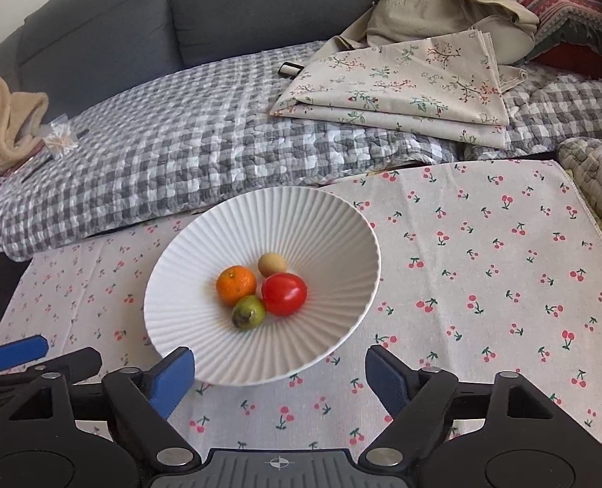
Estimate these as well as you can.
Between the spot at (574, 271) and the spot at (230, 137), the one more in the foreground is the spot at (574, 271).
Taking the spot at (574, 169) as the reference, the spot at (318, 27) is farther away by 376 mm.
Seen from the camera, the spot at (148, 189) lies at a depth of 451 mm.
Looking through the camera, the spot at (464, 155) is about 404 mm away.
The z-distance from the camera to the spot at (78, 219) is 472 mm.
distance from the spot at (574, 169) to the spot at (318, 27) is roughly 615 mm
